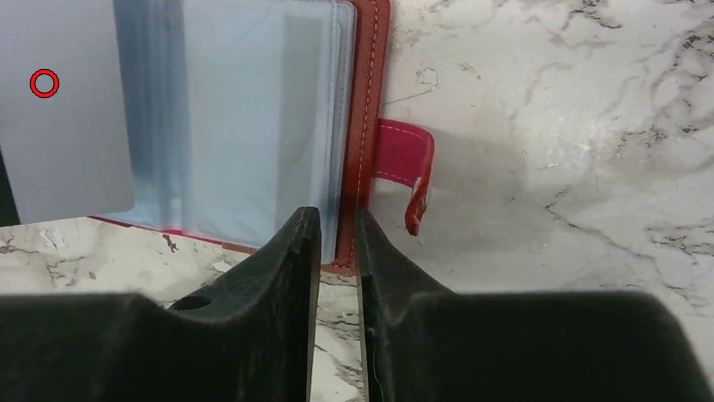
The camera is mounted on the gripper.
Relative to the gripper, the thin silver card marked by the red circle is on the left.
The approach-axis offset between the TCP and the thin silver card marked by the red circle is 0.020 metres.
